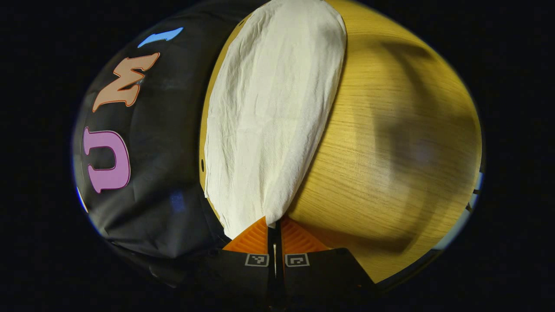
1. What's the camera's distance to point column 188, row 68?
~15.3 inches
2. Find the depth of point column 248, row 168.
~6.6 inches
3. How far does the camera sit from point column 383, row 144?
~2.4 inches
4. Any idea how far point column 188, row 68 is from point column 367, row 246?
~30.3 inches
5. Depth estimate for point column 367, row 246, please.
~2.6 inches
